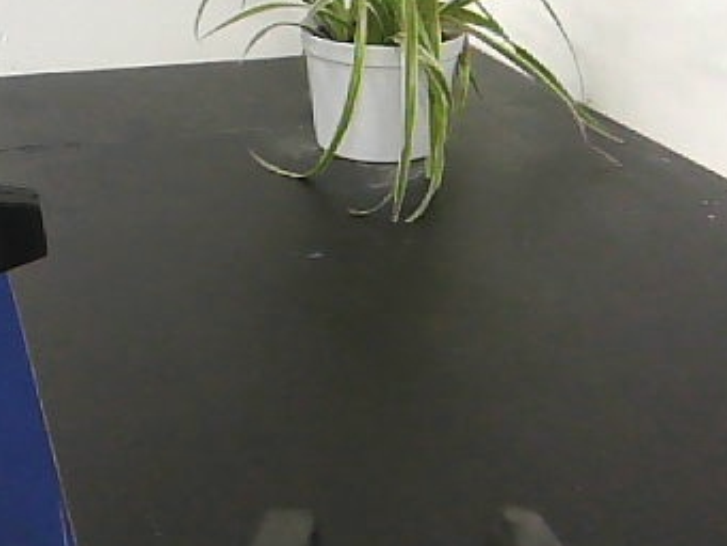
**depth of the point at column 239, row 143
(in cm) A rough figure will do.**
118 centimeters

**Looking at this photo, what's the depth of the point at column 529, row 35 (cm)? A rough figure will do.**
146 centimeters

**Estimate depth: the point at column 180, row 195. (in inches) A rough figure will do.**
41 inches

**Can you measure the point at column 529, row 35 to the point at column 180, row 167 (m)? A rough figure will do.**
0.58 meters

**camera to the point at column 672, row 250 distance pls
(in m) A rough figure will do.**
0.96 meters

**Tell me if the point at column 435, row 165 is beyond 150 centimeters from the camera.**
no

